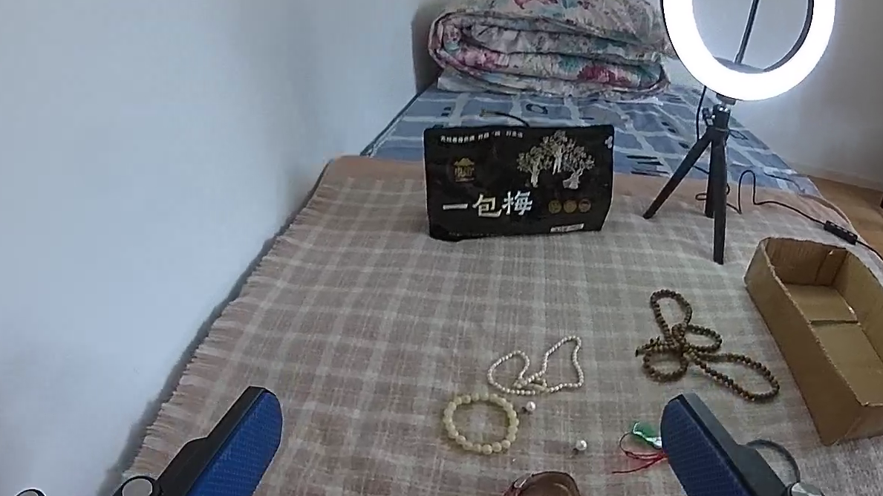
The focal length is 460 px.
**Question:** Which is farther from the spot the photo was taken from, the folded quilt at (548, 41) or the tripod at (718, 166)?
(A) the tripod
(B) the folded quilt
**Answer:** (B) the folded quilt

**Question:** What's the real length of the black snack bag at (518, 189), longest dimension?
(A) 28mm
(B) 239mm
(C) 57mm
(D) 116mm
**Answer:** (B) 239mm

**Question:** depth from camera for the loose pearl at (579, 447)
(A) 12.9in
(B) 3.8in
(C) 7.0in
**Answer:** (A) 12.9in

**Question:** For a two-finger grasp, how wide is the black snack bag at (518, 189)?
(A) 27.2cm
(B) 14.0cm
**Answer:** (B) 14.0cm

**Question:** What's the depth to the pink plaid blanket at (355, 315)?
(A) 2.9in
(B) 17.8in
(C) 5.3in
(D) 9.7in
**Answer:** (B) 17.8in

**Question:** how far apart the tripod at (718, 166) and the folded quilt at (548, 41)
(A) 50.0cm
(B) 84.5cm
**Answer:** (B) 84.5cm

